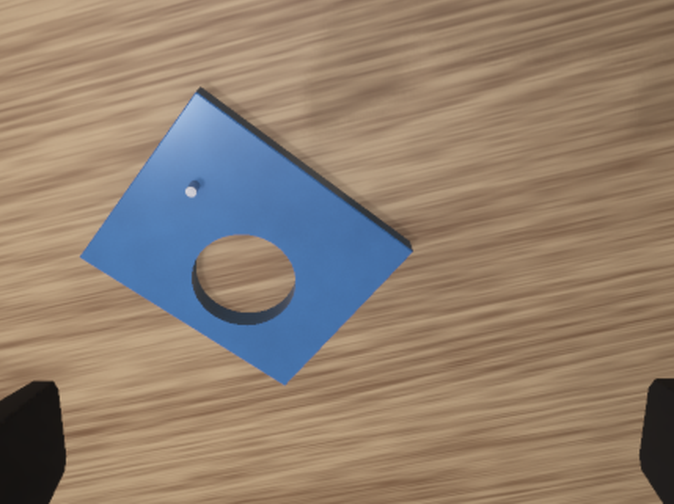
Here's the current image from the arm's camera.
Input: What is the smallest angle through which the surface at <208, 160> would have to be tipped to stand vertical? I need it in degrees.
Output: approximately 90 deg
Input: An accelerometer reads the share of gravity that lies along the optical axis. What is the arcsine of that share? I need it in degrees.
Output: approximately 63 deg
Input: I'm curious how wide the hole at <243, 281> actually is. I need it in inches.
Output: approximately 1.7 inches
